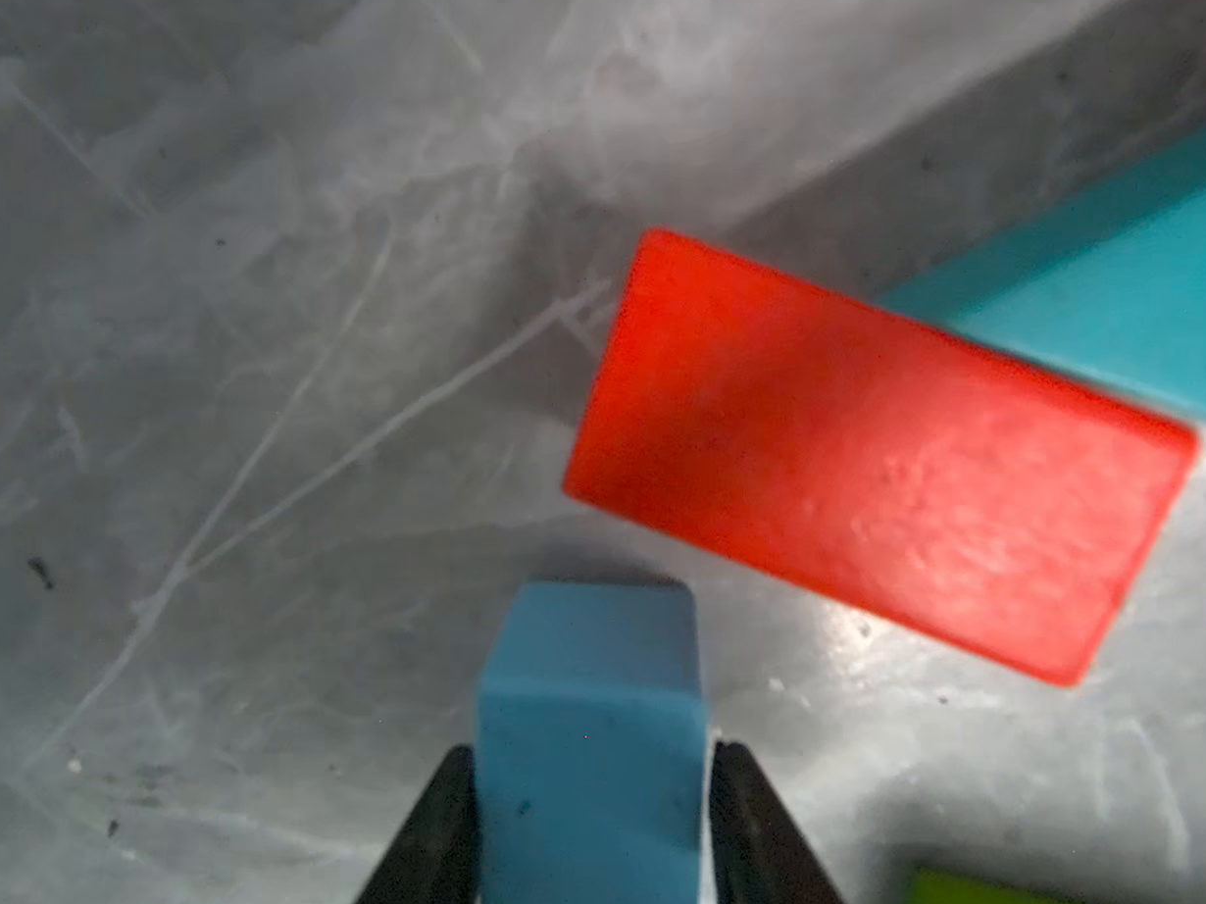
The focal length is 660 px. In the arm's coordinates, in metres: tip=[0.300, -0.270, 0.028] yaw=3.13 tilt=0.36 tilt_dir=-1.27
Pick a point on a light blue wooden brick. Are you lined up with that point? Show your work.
Light blue wooden brick: at (587, 690)
Going straight down, the gripper lands at: (619, 775)
Error right in the image ≈ -0.002 m
Error up in the image ≈ 0.021 m
Image right, in the arm's axes = (cos(yaw), sin(yaw)) = (cos(3.13), sin(3.13)) = (-1.000, 0.012)
Image up, in the arm's axes = (-sin(yaw), cos(yaw)) = (-0.012, -1.000)
Move = error right * image right + error up * image up = -0.002 * (-1.000, 0.012) + 0.021 * (-0.012, -1.000) = (0.002, -0.021) m
New position = tip + move = (0.300, -0.270) + (0.002, -0.021) = (0.302, -0.291) m
Distance to move = sqrt(0.002^2 + (-0.021)^2) = 0.021 m
Lined up (within 0.02 m)? 0.021 >= 0.02, so no
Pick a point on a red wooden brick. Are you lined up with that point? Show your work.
Red wooden brick: at (878, 456)
Going straight down, the gripper lands at: (619, 775)
Error right in the image ≈ 0.029 m
Error up in the image ≈ 0.048 m
Image right, in the arm's axes = (cos(yaw), sin(yaw)) = (cos(3.13), sin(3.13)) = (-1.000, 0.012)
Image up, in the arm's axes = (-sin(yaw), cos(yaw)) = (-0.012, -1.000)
Move = error right * image right + error up * image up = 0.029 * (-1.000, 0.012) + 0.048 * (-0.012, -1.000) = (-0.030, -0.048) m
New position = tip + move = (0.300, -0.270) + (-0.030, -0.048) = (0.270, -0.318) m
Distance to move = sqrt((-0.030)^2 + (-0.048)^2) = 0.057 m
Lined up (within 0.02 m)? 0.057 >= 0.02, so no
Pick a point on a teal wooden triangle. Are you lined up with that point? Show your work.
Teal wooden triangle: at (1205, 264)
Going straight down, the gripper lands at: (619, 775)
Error right in the image ≈ 0.059 m
Error up in the image ≈ 0.067 m
Image right, in the arm's axes = (cos(yaw), sin(yaw)) = (cos(3.13), sin(3.13)) = (-1.000, 0.012)
Image up, in the arm's axes = (-sin(yaw), cos(yaw)) = (-0.012, -1.000)
Move = error right * image right + error up * image up = 0.059 * (-1.000, 0.012) + 0.067 * (-0.012, -1.000) = (-0.060, -0.066) m
New position = tip + move = (0.300, -0.270) + (-0.060, -0.066) = (0.240, -0.336) m
Distance to move = sqrt((-0.060)^2 + (-0.066)^2) = 0.089 m
Lined up (within 0.02 m)? 0.089 >= 0.02, so no
